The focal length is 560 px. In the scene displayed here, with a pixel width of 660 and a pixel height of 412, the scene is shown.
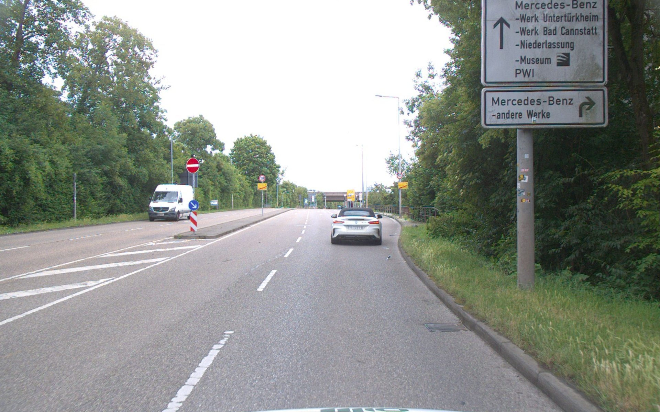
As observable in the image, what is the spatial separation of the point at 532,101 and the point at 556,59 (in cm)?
71

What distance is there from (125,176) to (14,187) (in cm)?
1586

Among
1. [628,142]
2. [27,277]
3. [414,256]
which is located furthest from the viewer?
[414,256]

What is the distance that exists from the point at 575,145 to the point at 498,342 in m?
7.21

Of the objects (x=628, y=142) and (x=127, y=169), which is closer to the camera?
(x=628, y=142)

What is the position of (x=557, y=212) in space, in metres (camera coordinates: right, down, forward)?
(5.22, 0.21, 13.06)

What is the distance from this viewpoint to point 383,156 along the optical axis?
64546mm

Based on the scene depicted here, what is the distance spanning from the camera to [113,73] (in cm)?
4182

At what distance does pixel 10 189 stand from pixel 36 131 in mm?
3494

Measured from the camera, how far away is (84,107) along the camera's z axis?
39968 mm

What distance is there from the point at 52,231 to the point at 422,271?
1590 centimetres

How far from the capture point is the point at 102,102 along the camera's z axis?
36.0 metres

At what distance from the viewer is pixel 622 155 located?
11.2 m

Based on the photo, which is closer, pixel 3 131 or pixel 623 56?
pixel 623 56

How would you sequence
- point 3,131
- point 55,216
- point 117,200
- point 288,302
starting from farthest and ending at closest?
point 117,200 > point 55,216 > point 3,131 > point 288,302

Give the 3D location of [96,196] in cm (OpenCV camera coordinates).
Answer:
(-1439, -38, 3346)

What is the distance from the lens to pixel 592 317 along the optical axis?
6.49m

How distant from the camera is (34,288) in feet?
29.7

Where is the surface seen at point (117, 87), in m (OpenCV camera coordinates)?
(-16.36, -8.24, 41.57)

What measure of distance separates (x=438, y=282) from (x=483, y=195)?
566cm

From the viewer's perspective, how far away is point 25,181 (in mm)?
25339

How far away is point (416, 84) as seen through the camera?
31.8 m

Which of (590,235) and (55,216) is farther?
(55,216)
